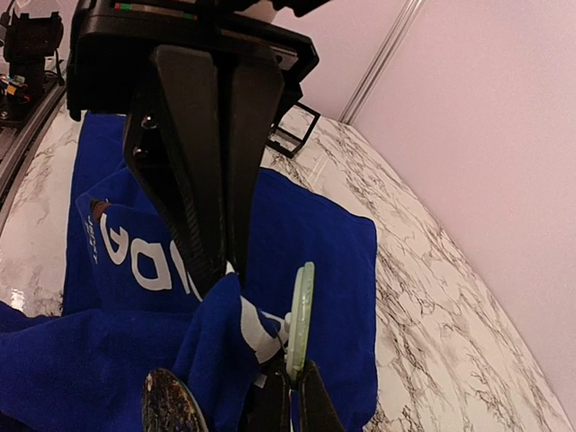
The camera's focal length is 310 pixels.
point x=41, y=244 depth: 201 millimetres
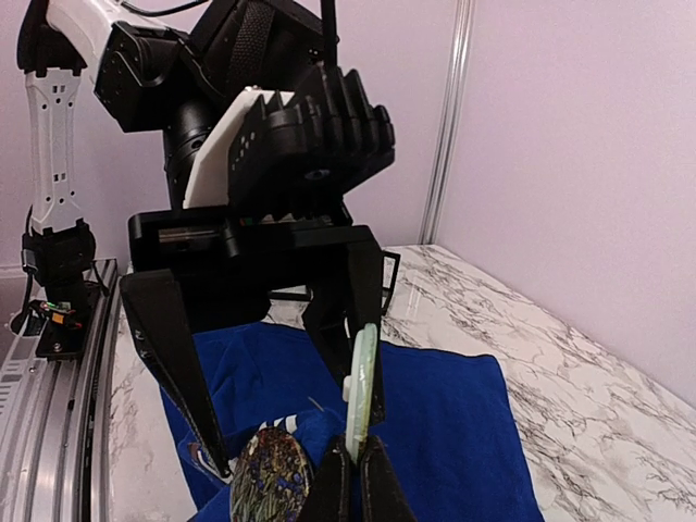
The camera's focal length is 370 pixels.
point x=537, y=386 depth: 421 millimetres
